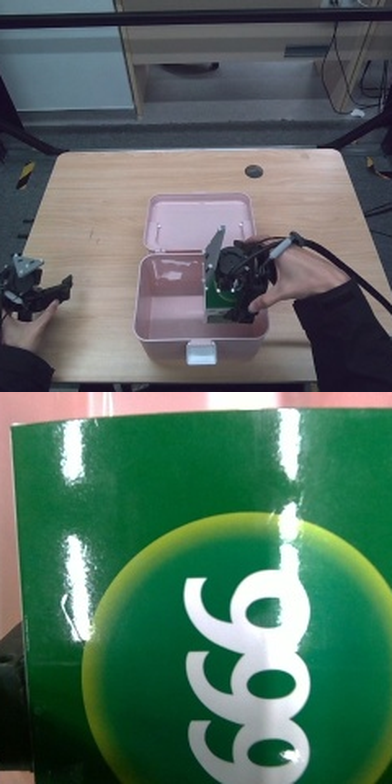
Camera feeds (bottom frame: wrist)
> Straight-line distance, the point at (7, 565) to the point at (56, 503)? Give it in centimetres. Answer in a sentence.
A string stretched from the point at (7, 565) to the point at (56, 503) would measure 6 centimetres.
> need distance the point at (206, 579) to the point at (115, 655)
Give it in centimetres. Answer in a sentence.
Going straight from the point at (206, 579) to the point at (115, 655) covers 2 centimetres.
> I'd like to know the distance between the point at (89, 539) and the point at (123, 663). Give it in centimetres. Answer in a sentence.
The point at (89, 539) and the point at (123, 663) sit about 2 centimetres from each other.
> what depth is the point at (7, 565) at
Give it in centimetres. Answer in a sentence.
Along the camera's viewing axis, the point at (7, 565) is 11 centimetres out.
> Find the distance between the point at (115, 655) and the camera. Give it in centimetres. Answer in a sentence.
The range from the camera to the point at (115, 655) is 6 centimetres.
